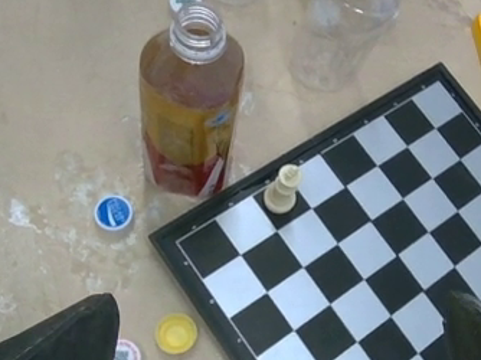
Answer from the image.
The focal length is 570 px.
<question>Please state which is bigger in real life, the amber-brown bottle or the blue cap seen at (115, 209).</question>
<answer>amber-brown bottle</answer>
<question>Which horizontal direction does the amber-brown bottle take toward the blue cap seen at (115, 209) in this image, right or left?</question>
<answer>left</answer>
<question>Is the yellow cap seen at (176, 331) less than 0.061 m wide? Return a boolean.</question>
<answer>true</answer>
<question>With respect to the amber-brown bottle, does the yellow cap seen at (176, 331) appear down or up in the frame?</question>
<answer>down</answer>
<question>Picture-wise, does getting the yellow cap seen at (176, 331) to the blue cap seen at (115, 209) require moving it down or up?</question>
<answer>up</answer>
